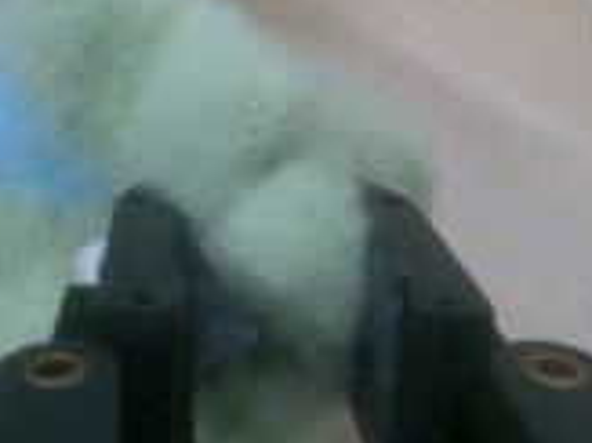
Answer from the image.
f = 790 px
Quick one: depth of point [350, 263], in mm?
89mm

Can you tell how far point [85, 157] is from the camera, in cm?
9.5cm

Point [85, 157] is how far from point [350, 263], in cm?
3.5cm

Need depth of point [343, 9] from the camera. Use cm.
19.0cm

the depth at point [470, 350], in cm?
7.7cm

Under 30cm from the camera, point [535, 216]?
yep

